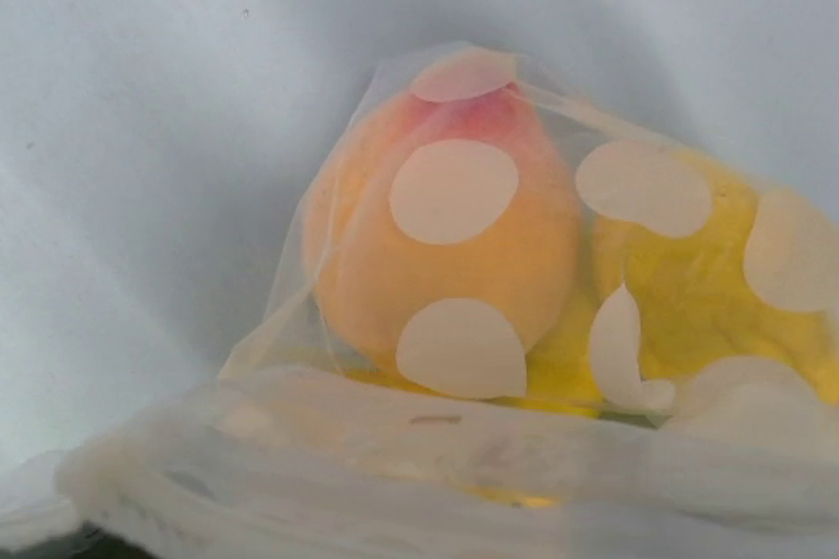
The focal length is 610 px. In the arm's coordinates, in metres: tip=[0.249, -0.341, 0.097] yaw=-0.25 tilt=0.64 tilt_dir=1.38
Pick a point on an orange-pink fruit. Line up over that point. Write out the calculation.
Orange-pink fruit: pixel (442, 249)
Where the gripper would land: (402, 362)
Error right in the image: about 0.012 m
Error up in the image: about 0.046 m
Image right, in the arm's axes = (cos(yaw), sin(yaw)) = (cos(-0.25), sin(-0.25)) = (0.969, -0.247)
Image up, in the arm's axes = (-sin(yaw), cos(yaw)) = (0.247, 0.969)
Move = error right * image right + error up * image up = 0.012 * (0.969, -0.247) + 0.046 * (0.247, 0.969) = (0.023, 0.042) m
New position = tip + move = (0.249, -0.341) + (0.023, 0.042) = (0.272, -0.299) m
Length of the move = sqrt(0.023^2 + 0.042^2) = 0.048 m
Already lined up (within 0.02 m)? 0.048 >= 0.02, so no
